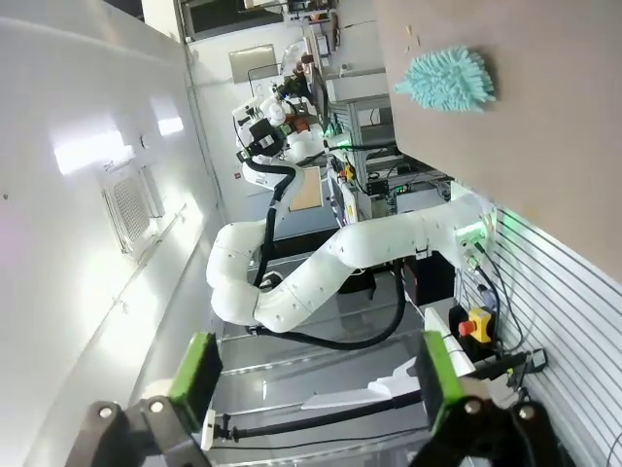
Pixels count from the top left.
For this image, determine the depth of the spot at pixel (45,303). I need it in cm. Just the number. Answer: 162.1
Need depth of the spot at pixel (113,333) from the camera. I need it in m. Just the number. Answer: 2.263
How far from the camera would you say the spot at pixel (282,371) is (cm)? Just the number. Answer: 407.4
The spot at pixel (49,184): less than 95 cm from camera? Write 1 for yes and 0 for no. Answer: 0
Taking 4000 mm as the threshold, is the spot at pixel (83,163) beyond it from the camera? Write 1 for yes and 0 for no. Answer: 0
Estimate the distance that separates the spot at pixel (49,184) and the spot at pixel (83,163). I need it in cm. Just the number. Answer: 49.5
